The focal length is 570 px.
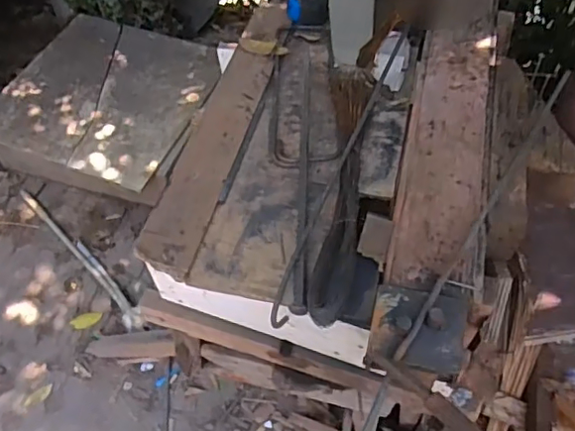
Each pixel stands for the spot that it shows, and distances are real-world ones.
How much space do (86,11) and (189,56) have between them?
44.2 centimetres

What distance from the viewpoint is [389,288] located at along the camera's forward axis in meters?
0.66

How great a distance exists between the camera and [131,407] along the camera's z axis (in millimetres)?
1380

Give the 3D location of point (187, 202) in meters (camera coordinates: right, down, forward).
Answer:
(-0.139, -0.018, 0.788)

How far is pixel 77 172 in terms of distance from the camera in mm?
1607

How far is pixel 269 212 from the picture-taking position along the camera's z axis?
782 mm

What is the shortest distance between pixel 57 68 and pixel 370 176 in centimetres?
131.8

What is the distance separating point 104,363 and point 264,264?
0.89 m

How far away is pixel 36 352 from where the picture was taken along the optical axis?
147.6cm

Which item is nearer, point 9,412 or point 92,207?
point 9,412

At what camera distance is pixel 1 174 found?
1778 millimetres

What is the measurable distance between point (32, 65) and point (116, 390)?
41.02 inches

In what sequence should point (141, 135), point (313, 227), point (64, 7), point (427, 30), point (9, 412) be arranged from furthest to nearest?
point (64, 7) → point (141, 135) → point (9, 412) → point (427, 30) → point (313, 227)

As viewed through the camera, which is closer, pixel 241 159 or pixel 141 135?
pixel 241 159

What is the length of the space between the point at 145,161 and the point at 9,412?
0.71 metres

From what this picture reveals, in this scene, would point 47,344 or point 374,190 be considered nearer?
point 374,190

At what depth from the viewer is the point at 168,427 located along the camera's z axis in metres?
1.35

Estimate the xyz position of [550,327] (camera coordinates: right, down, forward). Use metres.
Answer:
(0.402, 0.171, 0.858)

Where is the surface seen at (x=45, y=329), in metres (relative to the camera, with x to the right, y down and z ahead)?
(-0.645, 0.304, 1.507)

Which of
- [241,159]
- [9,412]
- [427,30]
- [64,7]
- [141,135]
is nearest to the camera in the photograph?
[241,159]

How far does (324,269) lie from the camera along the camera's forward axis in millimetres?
716

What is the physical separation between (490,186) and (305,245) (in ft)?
0.82

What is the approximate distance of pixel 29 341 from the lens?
1491mm
